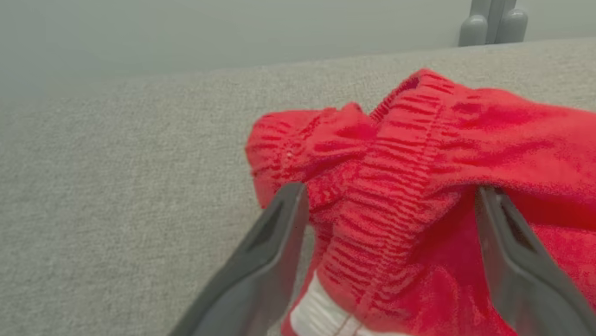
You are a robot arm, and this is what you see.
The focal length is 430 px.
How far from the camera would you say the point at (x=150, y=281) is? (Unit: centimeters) 17.4cm
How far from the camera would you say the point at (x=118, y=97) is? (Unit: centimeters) 28.5cm
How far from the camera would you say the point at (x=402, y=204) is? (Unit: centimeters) 10.4cm
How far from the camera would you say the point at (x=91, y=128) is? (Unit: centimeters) 25.8cm
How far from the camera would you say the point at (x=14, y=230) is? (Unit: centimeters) 20.5cm
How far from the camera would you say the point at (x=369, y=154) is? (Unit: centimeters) 11.1cm
